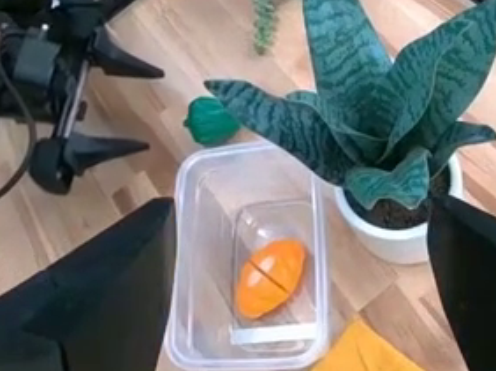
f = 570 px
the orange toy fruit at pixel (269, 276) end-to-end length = 7.6 centimetres
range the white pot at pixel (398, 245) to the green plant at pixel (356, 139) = 11.5 centimetres
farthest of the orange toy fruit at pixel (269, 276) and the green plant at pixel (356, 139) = the orange toy fruit
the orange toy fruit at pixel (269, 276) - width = 4.6 centimetres
